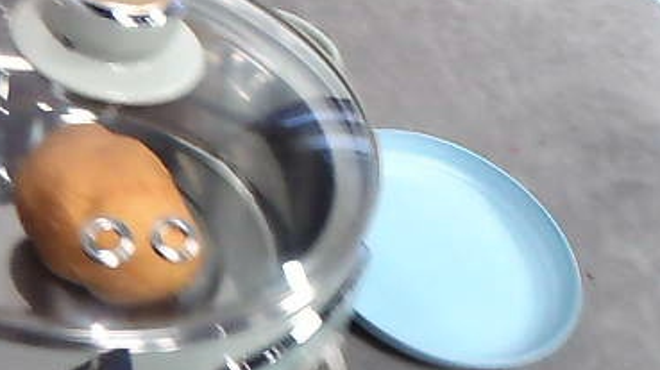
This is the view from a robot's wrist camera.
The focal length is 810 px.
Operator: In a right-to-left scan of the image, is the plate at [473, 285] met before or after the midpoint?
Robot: Before.
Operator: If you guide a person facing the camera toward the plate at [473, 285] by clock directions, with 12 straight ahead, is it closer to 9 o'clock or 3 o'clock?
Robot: 9 o'clock.
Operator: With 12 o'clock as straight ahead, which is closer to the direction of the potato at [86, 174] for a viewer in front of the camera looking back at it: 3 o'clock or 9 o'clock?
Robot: 3 o'clock.
